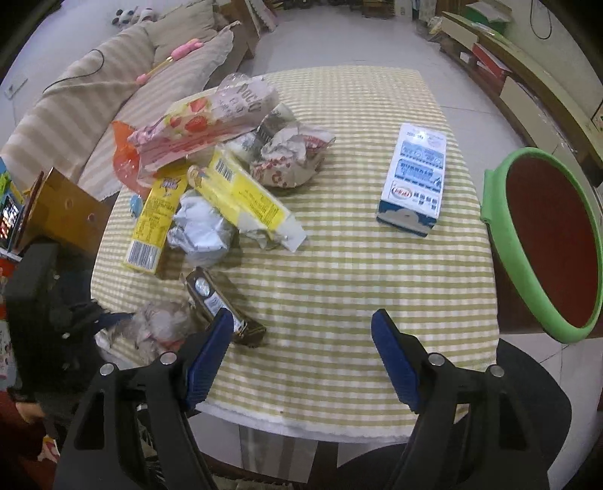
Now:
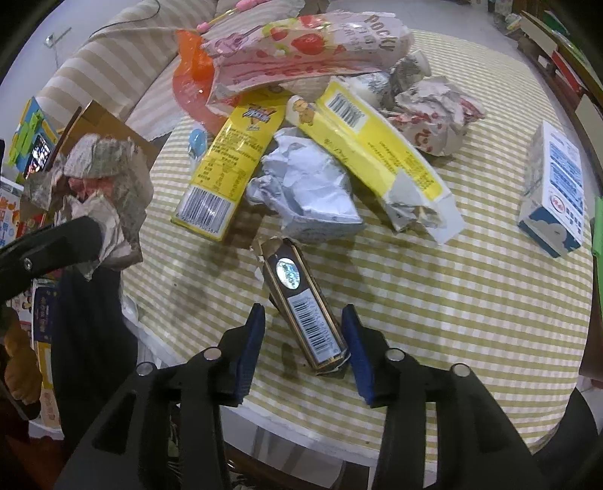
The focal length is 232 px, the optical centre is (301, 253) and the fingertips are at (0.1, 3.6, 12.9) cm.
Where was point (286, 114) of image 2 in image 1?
[188, 180]
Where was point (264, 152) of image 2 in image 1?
[175, 211]
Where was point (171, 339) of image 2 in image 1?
[136, 357]
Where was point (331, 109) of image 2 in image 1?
[217, 171]
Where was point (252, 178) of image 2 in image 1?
[169, 230]
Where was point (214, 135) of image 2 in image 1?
[144, 202]
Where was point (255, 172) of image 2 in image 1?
[171, 225]
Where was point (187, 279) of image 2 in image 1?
[140, 308]
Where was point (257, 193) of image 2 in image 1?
[173, 240]
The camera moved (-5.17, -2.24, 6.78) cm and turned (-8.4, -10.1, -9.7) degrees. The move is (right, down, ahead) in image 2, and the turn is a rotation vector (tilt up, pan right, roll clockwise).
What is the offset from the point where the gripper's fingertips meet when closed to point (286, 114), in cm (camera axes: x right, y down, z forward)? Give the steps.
Same point in image 1: (188, 180)
Lens distortion: too large to triangulate
Estimated depth ~ 13.6 cm
Right of the camera ~ -1.0 cm
Down from the camera ~ -9.4 cm
Offset = (right, down, depth) - fingertips = (-1.0, -9.4, 13.6) - (0.1, 3.6, 12.9) = (-1.1, -13.0, 0.7) cm
Between the fingers? no
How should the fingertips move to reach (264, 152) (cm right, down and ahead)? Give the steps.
Same point in image 1: (175, 211)
Lens distortion: too large to triangulate
Estimated depth ~ 13.6 cm
Right of the camera ~ -2.4 cm
Down from the camera ~ -6.4 cm
Offset = (right, down, depth) - fingertips = (-2.4, -6.4, 13.6) - (0.1, 3.6, 12.9) = (-2.5, -10.0, 0.7) cm
Between the fingers? no
